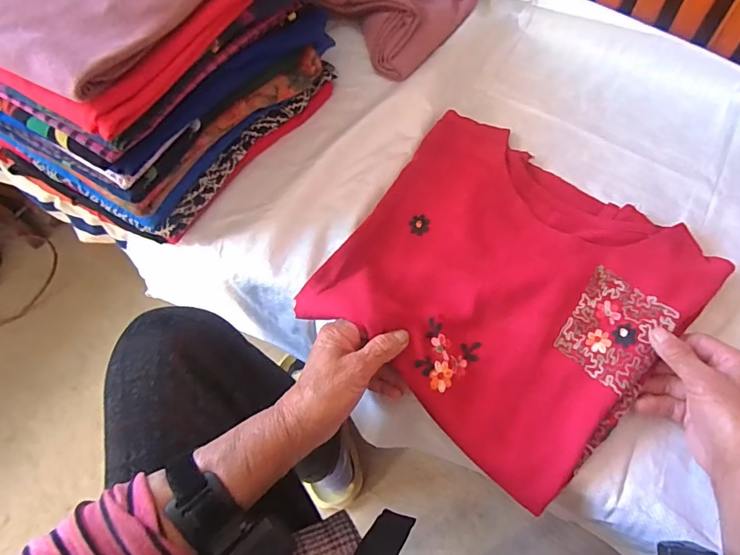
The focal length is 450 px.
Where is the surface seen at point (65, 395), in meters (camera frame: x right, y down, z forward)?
(-0.549, 0.213, 0.859)

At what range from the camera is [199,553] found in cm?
31.2

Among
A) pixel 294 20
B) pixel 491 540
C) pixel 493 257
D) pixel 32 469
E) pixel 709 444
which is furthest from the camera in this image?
pixel 32 469

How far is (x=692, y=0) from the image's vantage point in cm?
47.1

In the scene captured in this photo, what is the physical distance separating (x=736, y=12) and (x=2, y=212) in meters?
1.27

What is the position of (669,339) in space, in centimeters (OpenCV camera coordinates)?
(25.2, 5.2, 36.8)

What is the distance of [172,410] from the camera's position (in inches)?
14.96

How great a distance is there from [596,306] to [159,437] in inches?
15.59

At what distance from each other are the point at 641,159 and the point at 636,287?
16.8cm

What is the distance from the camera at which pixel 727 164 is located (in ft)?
1.56

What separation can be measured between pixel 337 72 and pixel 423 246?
10.46 inches

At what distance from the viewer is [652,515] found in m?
0.35

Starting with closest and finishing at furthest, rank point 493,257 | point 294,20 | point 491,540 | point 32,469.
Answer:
point 493,257
point 294,20
point 491,540
point 32,469

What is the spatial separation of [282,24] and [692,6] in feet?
1.45

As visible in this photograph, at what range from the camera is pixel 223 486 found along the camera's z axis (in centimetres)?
32.2

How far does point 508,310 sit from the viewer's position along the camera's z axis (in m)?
0.42

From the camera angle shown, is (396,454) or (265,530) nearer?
(265,530)

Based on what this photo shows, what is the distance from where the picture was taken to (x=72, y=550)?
11.45 inches

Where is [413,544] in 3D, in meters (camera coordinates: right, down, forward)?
(0.071, 0.424, 0.718)

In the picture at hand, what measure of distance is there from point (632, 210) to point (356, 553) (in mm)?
413

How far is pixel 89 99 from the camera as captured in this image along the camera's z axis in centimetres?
36.3

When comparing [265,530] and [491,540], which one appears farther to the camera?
[491,540]

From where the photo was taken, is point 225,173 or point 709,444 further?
point 225,173
